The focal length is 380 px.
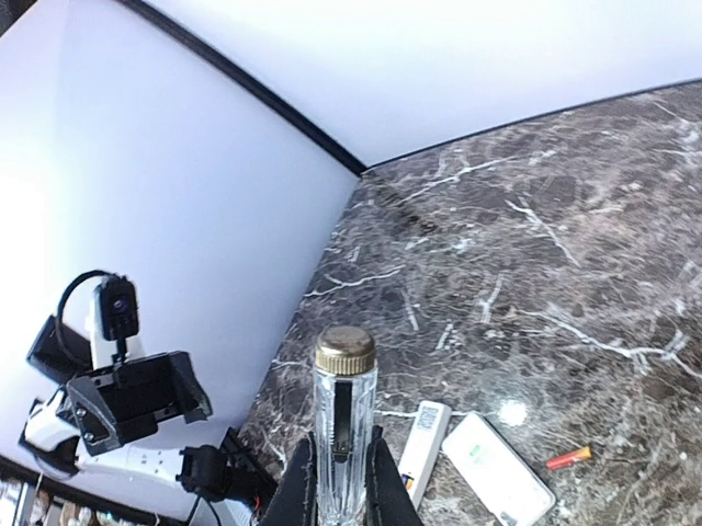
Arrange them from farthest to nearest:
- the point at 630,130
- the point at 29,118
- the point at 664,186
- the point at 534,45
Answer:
the point at 29,118 > the point at 534,45 > the point at 630,130 > the point at 664,186

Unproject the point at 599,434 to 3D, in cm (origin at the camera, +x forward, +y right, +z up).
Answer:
(26.2, 23.6, -15.6)

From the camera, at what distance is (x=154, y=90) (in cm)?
69.6

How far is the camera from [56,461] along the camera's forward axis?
42.9cm

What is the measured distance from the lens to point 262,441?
26.05 inches

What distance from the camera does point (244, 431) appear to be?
0.73 meters

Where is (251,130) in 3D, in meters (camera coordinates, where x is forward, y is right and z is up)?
(0.830, -0.208, 0.312)

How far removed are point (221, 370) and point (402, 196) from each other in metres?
0.53

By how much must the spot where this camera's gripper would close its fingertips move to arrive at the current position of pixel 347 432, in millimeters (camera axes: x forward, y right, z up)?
(-15, 1, 14)

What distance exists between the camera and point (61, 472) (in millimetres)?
437

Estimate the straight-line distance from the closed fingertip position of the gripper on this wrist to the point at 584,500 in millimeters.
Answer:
303

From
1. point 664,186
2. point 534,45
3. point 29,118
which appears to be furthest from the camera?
point 29,118

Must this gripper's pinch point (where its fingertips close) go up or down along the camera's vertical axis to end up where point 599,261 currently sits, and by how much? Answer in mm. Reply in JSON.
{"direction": "up", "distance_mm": 54}

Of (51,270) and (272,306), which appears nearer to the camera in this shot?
(51,270)

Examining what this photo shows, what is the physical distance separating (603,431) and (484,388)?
5.91 inches

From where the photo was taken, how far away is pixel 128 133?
0.67m

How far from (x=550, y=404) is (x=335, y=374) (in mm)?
341

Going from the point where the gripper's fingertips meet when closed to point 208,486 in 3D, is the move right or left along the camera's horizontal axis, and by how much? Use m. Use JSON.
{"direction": "left", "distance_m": 0.205}

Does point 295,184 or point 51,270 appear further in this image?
point 295,184

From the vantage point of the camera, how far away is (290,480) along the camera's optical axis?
0.07 meters

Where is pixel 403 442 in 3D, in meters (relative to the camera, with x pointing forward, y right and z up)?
(0.432, 0.079, -0.225)

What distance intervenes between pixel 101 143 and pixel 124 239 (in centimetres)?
20.9

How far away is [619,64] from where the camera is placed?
1.253ft

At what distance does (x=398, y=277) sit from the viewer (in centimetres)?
61.3

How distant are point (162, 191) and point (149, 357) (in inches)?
20.60

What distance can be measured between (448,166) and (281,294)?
45.9 centimetres
